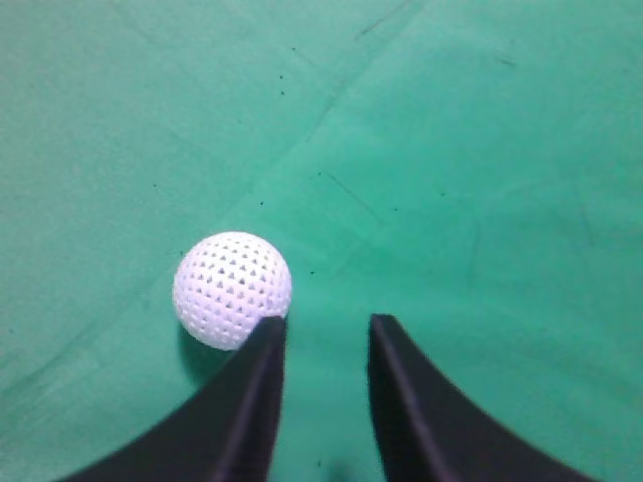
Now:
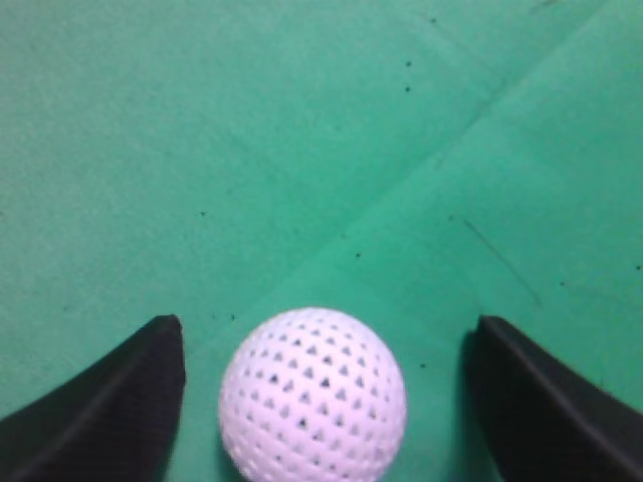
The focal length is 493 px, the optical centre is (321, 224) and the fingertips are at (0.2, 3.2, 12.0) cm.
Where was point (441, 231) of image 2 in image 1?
[314, 182]
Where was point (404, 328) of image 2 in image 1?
[296, 248]
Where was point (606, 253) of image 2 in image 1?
[420, 186]
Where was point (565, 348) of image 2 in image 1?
[401, 252]
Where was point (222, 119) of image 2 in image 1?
[162, 122]
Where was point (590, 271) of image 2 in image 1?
[412, 199]
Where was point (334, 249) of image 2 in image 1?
[245, 201]
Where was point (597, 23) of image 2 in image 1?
[397, 42]
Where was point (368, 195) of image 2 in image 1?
[264, 163]
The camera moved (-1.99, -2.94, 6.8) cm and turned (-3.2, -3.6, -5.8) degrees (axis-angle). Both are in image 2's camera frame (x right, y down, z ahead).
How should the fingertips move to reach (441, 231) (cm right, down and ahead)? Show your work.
In image 1: (314, 182)
Lens distortion: small
With the camera's turn undone = (314, 182) rotated by (3.2, 3.6, 5.8) degrees = (351, 155)
Parallax in x = 351 - 441 = -90 px
Pixels from centre = 351 - 321 = 30 px
Depth = (focal length × move right - pixels from centre × move ahead) / parallax = (493 × (-1.99) - 30 × 6.8) / (-90) = (-981.07 - 204) / (-90) = -1185.07 / (-90) = 13.2 cm
Right of the camera = (x - centre x) × depth / focal length = (441 - 321) × 13.2 / 493 = 3.2 cm
Down from the camera = (y - centre y) × depth / focal length = (231 - 224) × 13.2 / 493 = 0.2 cm
Offset = (right, down, depth) - fingertips = (3.2, 0.2, 13.2) - (0.2, 3.2, 12.0) = (3.0, -3.0, 1.2) cm
Between the fingers? no
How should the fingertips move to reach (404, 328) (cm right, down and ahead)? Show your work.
In image 1: (296, 248)
Lens distortion: small
With the camera's turn undone = (296, 248) rotated by (3.2, 3.6, 5.8) degrees = (326, 219)
Parallax in y = 219 - 328 = -109 px
Pixels from centre = 219 - 224 = -5 px
Depth = (focal length × move down - pixels from centre × move ahead) / parallax = (493 × (-2.94) - (-5) × 6.8) / (-109) = (-1449.42 - (-34)) / (-109) = -1415.42 / (-109) = 13.0 cm
Right of the camera = (x - centre x) × depth / focal length = (404 - 321) × 13.0 / 493 = 2.2 cm
Down from the camera = (y - centre y) × depth / focal length = (328 - 224) × 13.0 / 493 = 2.7 cm
Offset = (right, down, depth) - fingertips = (2.2, 2.7, 13.0) - (0.2, 3.2, 12.0) = (2.0, -0.5, 1.0) cm
Between the fingers? maybe
